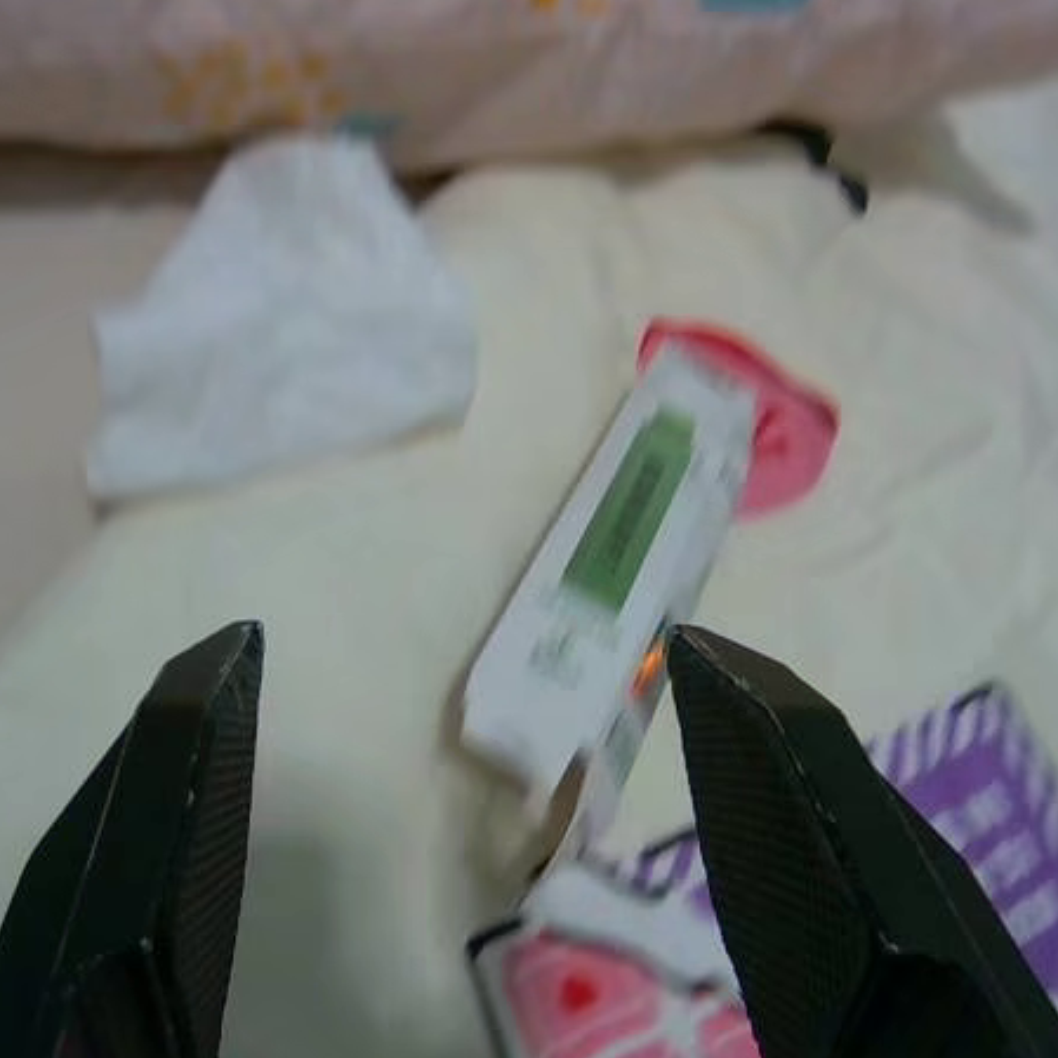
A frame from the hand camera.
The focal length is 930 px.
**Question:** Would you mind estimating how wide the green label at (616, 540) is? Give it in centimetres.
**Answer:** About 1.5 centimetres

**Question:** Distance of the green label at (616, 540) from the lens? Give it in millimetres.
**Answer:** About 231 millimetres

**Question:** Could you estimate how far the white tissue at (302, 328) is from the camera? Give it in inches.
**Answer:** About 9.3 inches

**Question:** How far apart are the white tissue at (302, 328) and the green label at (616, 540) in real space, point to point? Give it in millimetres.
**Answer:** About 95 millimetres

